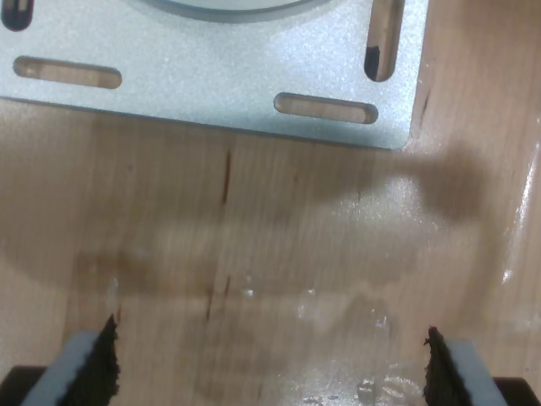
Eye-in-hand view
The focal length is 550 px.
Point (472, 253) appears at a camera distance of 7.0 inches.
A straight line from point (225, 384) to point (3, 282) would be 3.0 inches long.
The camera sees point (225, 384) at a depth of 7.1 inches.
